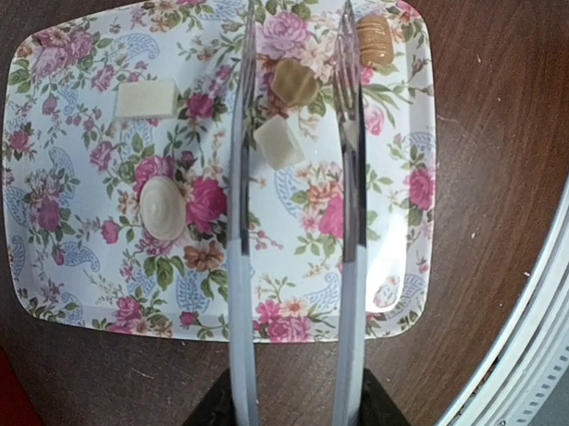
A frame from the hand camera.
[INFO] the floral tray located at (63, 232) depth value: 18.2 centimeters
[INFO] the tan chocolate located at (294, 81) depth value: 15.7 centimeters
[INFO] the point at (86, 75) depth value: 17.1 centimeters
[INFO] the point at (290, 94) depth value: 15.8 centimeters
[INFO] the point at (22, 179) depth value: 17.8 centimeters
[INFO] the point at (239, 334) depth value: 7.9 centimeters
